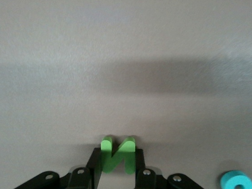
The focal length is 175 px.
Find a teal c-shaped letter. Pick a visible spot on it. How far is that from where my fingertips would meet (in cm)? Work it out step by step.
Where the fingertips would meet: at (118, 163), depth ≈ 16.4 cm
Teal c-shaped letter: at (236, 185), depth ≈ 15.3 cm
Forward = object depth − fingertip depth = 15.3 − 16.4 = -1.1 cm
Right of the fingertips ≈ 10.5 cm
Down from the fingertips ≈ 1.5 cm
Straight-line distance = √(forward² + right² + down²) = √((-1.1)² + 10.5² + 1.5²) = 10.7 cm
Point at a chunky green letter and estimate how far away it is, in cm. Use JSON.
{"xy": [117, 155], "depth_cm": 15.3}
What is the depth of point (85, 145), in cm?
16.3
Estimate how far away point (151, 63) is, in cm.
14.9
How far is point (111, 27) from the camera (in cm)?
14.6
